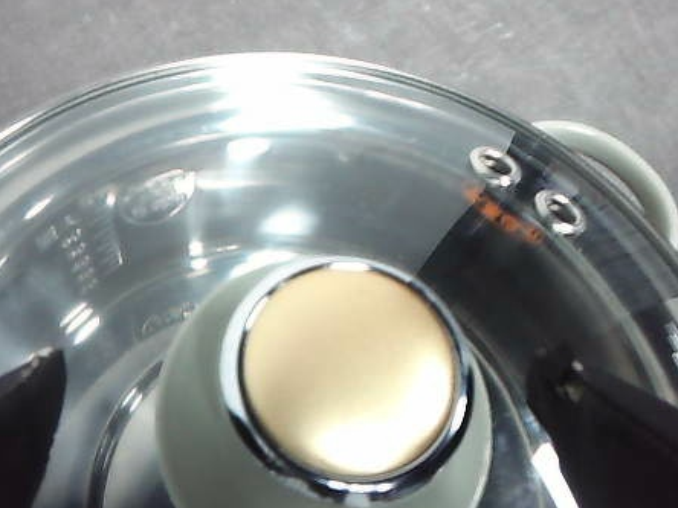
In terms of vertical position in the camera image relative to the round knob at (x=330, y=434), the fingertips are further up.
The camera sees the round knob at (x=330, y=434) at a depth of 12 cm.
